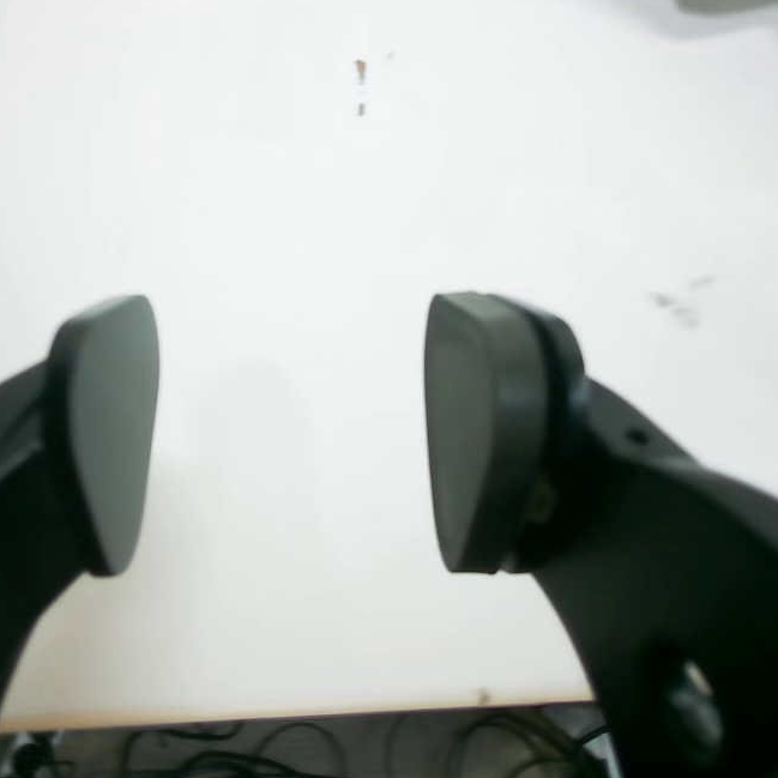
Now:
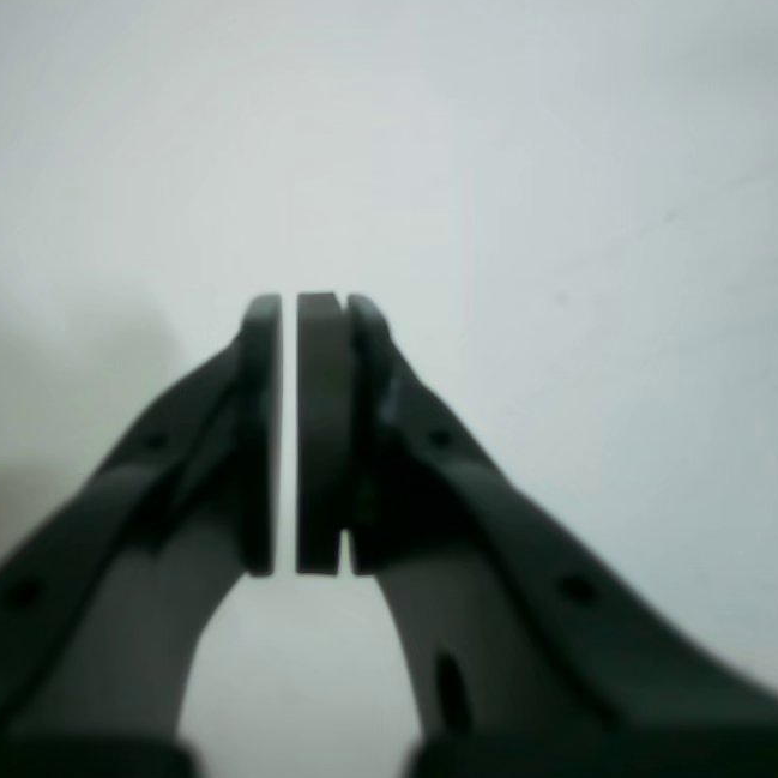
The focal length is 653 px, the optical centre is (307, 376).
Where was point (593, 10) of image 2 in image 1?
out of view
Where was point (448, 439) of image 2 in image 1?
on the gripper
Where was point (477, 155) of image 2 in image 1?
out of view
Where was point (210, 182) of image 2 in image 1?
out of view
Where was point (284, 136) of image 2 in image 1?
out of view
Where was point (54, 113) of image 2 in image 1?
out of view
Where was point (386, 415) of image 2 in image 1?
on the gripper
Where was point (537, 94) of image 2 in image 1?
out of view
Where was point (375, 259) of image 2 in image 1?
out of view
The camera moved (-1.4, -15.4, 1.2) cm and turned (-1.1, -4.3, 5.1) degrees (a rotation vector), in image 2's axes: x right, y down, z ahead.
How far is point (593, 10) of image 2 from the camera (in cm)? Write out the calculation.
In image 1: out of view, so can't triangulate
Estimated depth ≈ 21.2 cm
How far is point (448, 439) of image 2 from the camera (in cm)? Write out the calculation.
In image 1: it moves with the camera, so can't triangulate
Estimated depth ≈ 8.7 cm
